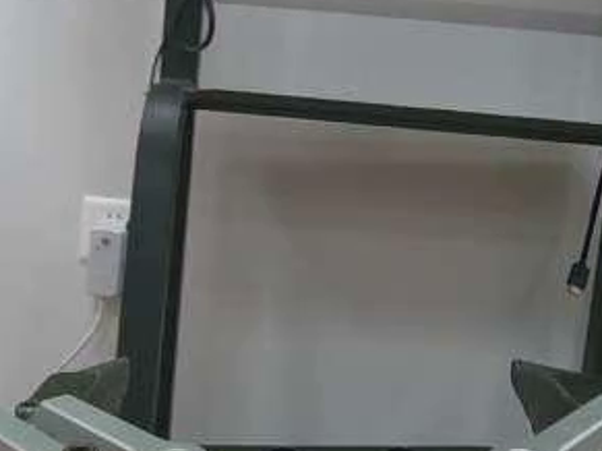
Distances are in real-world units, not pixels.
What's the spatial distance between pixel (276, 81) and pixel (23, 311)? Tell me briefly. It's about 447 millimeters.
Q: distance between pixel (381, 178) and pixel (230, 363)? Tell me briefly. Roughly 312 millimeters in a straight line.
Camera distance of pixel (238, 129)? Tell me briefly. Looks like 1016 millimeters.
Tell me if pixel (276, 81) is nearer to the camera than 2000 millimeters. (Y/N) Y
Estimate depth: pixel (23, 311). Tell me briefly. Approximately 1060 millimeters.
